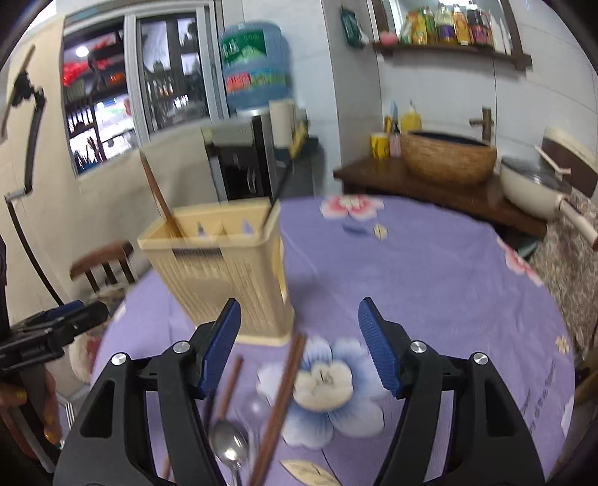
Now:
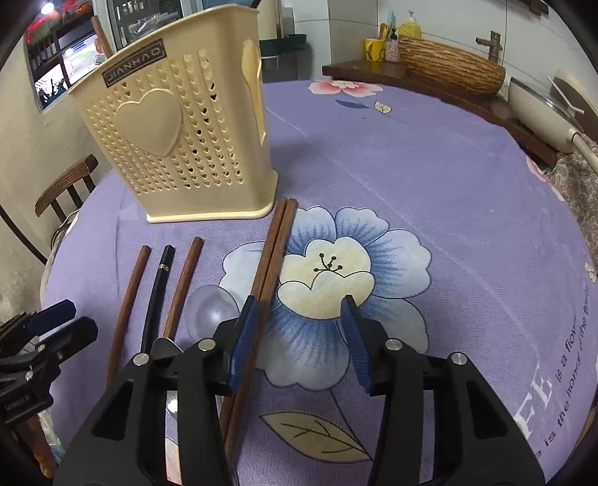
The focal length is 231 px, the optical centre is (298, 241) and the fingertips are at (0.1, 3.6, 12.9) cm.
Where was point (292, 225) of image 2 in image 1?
[303, 352]
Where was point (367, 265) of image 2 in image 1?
[350, 381]
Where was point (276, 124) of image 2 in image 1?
[293, 258]
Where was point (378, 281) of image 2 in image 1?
[356, 391]
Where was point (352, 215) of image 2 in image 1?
[344, 345]
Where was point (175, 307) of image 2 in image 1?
[227, 400]
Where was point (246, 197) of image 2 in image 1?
[272, 331]
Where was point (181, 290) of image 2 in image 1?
[228, 390]
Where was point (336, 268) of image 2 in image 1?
[330, 381]
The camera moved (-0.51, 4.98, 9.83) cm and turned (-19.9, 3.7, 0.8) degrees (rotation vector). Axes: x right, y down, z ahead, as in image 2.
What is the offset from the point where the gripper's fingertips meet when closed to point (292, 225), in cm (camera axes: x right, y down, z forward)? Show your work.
Same point in image 1: (303, 352)
Lens distortion: too large to triangulate
Estimated depth ≈ 17.6 cm
Right of the camera = (x − centre x) × depth / focal length = (292 − 298) × 17.6 / 231 = -0.5 cm
Down from the camera = (y − centre y) × depth / focal length = (225 − 241) × 17.6 / 231 = -1.2 cm
From the fingertips = (right, down, depth) − fingertips = (-0.5, -1.2, 17.6) − (0.1, 3.6, 12.9) = (-0.6, -4.8, 4.7) cm
Between the fingers? no
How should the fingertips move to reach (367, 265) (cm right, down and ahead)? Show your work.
Same point in image 1: (350, 381)
Lens distortion: too large to triangulate
Estimated depth ≈ 14.9 cm
Right of the camera ≈ 4.6 cm
Down from the camera ≈ 1.7 cm
From the fingertips = (right, down, depth) − fingertips = (4.6, 1.7, 14.9) − (0.1, 3.6, 12.9) = (4.5, -1.9, 2.0) cm
Between the fingers? no
